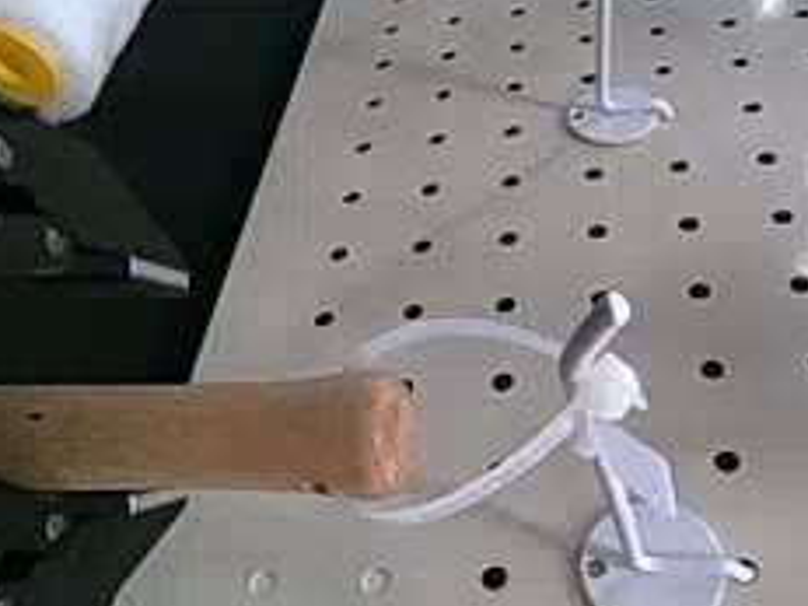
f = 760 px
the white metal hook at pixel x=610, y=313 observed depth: 3.6 inches
